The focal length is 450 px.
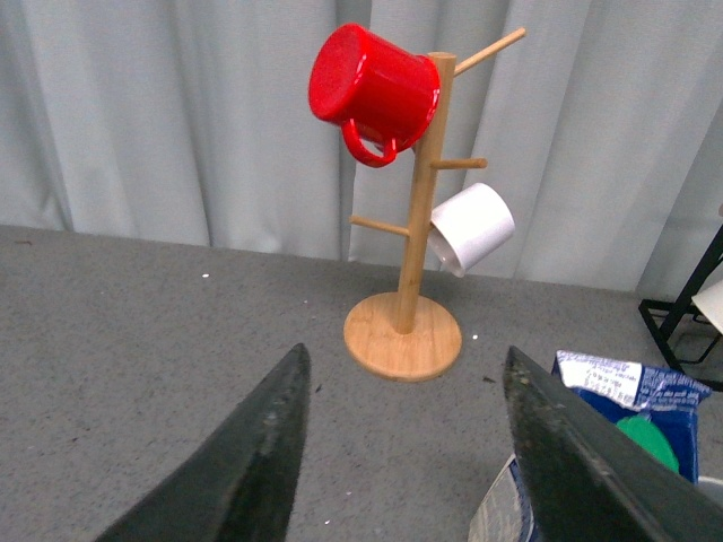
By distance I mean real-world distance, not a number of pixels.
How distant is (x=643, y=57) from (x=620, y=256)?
0.238 m

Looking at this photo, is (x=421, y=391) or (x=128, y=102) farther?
(x=128, y=102)

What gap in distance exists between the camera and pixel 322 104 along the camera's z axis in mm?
307

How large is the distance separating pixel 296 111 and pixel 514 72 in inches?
9.14

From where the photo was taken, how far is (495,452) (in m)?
0.393

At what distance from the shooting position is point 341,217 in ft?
1.928

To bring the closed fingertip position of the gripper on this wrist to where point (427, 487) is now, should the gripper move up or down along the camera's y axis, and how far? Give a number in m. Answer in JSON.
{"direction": "down", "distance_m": 0.151}

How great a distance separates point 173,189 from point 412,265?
1.129ft

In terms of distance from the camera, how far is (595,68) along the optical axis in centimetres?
45.5

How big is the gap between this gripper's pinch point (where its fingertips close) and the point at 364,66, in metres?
0.236

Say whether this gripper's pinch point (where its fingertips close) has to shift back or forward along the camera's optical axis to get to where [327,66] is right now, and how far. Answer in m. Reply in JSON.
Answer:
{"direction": "forward", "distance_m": 0.208}

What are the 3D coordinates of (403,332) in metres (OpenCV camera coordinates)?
(0.046, 0.058, 0.488)

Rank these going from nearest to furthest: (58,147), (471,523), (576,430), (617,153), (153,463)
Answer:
(576,430), (471,523), (153,463), (617,153), (58,147)

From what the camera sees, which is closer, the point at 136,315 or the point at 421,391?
the point at 421,391

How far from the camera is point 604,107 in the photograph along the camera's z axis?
473 mm

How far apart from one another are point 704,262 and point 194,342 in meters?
0.530

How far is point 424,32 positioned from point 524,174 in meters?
0.188

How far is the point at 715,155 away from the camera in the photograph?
509 mm

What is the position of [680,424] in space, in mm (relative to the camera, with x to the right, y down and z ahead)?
(133, 61, 186)

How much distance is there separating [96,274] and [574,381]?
56.1cm

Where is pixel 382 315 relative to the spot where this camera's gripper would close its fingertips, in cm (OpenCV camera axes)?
(1.4, 2.3, 40.9)

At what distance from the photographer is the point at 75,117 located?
542mm

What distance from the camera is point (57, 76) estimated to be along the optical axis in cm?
51.6

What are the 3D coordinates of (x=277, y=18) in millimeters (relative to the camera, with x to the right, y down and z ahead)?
(-84, -263, 453)

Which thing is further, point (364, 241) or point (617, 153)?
point (364, 241)

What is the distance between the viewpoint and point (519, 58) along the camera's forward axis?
17.14 inches

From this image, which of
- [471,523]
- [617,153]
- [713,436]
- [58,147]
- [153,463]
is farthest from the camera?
[58,147]
